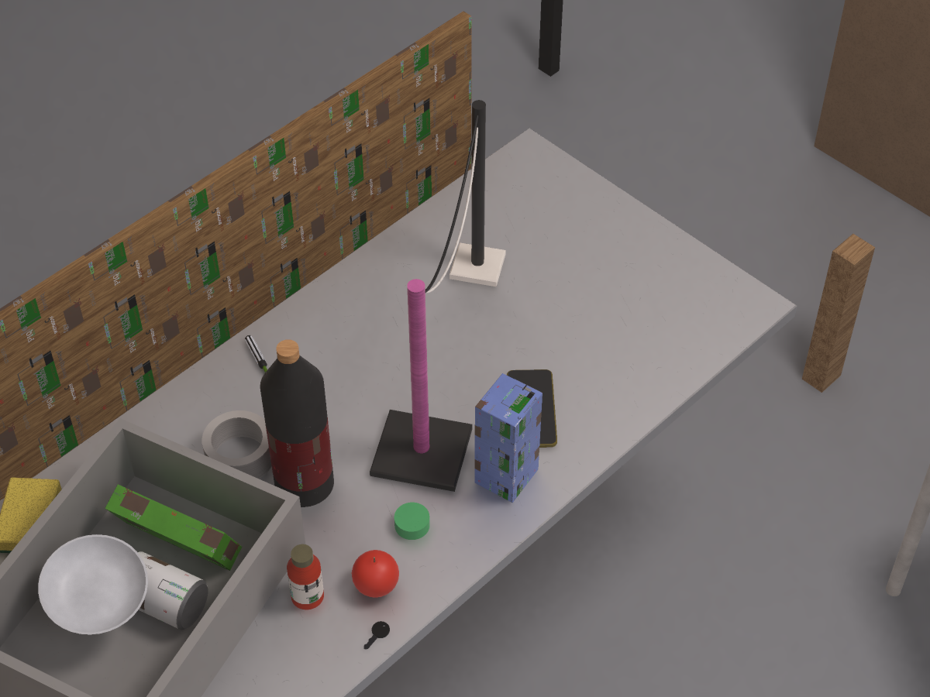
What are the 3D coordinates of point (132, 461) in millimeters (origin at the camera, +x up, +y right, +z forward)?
(-165, -487, 2496)

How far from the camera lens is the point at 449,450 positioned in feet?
8.345

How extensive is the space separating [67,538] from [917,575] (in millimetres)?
1653

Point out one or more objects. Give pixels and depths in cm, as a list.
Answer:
- bowl (93, 584): 232.5 cm
- can (173, 593): 231.4 cm

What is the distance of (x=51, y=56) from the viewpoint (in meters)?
4.200

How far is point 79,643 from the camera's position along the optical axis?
7.701ft

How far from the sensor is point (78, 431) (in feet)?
9.238

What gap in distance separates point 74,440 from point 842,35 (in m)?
1.917

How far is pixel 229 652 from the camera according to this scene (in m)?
2.334

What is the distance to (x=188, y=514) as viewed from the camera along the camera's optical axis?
2.484 m

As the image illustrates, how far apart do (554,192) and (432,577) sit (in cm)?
79.7

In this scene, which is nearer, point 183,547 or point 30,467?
point 183,547

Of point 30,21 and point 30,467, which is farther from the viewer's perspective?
point 30,21

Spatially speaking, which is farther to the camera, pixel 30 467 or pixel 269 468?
pixel 30 467

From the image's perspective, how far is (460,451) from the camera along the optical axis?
2542mm

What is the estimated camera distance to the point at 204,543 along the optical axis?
2353 millimetres

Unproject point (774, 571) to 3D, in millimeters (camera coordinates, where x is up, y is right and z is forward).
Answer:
(-424, 589, 3242)

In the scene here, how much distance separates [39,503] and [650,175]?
190.5 centimetres
